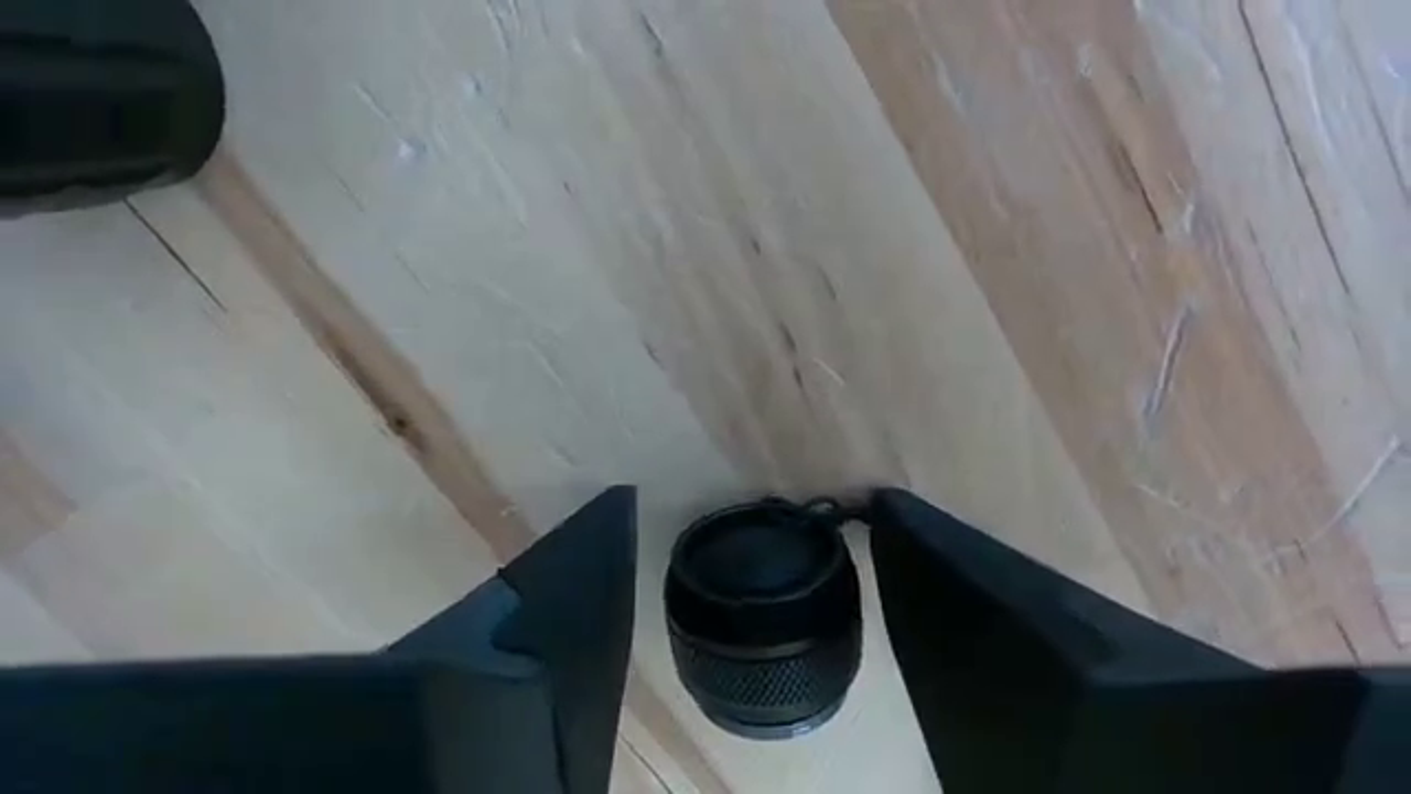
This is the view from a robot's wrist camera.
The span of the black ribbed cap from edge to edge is 30mm.
